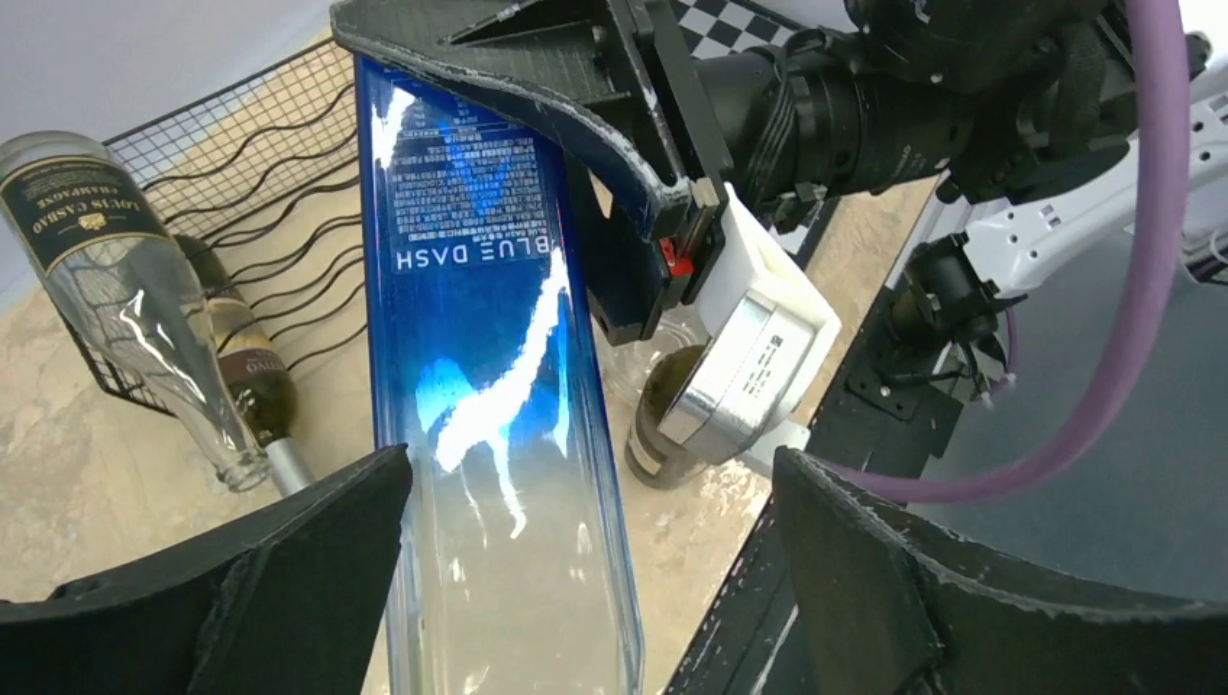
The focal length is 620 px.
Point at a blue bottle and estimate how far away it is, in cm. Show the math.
Position in the image: (513, 614)
Edges: (373, 384), (595, 369)
Apparent size = sqrt((595 - 373)**2 + (384 - 369)**2) = 223 px
Actual size ~ 5.9 cm
Depth = focal length * actual size / apparent size = 620 * 5.9 / 223 = 16.4 cm
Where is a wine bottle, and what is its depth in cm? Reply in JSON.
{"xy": [109, 261], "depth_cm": 42.3}
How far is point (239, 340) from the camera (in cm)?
52.0
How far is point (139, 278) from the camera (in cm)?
43.1
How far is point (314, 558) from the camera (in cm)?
9.8
